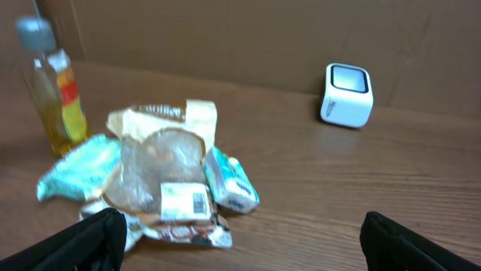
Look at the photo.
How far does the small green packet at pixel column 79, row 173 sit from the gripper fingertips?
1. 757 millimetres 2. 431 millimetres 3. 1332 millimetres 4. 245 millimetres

4.

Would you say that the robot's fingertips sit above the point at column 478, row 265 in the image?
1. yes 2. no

1.

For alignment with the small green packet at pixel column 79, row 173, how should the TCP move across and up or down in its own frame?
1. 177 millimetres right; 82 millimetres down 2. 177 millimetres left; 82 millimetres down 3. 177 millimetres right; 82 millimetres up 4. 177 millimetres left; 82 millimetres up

2.

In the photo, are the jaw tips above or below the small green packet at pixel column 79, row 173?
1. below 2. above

1.

